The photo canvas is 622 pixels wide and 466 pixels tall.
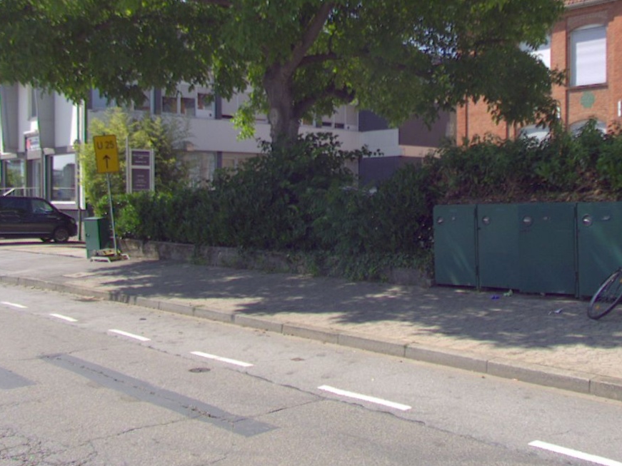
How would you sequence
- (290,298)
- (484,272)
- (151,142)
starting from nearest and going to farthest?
(484,272) → (290,298) → (151,142)

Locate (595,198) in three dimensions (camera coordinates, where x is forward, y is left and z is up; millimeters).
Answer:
(9081, -3659, 427)

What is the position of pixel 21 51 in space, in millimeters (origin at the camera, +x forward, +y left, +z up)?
(13127, 5335, 3264)

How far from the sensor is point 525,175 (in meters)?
10.0

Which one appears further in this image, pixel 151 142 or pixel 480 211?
pixel 151 142

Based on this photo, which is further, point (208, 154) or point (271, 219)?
point (208, 154)

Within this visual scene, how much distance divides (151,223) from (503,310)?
10270mm

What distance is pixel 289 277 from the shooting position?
514 inches

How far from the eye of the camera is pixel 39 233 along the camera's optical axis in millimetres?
29526

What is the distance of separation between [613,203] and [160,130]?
23829 millimetres

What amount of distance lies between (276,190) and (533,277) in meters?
6.47

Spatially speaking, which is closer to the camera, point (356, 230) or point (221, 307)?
point (221, 307)

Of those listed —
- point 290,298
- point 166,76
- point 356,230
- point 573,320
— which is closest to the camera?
point 573,320

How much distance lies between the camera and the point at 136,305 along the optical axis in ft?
38.3

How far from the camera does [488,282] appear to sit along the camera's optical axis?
1025 centimetres

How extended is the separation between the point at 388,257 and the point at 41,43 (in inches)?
301

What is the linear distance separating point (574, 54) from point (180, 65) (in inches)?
844

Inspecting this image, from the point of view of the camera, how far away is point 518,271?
9917 millimetres

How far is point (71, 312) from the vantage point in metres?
10.9

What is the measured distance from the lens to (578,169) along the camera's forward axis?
9.48m

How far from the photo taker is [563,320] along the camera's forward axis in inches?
327

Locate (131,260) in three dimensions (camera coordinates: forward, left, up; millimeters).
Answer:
(17811, 4451, -669)

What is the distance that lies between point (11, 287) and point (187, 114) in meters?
23.5
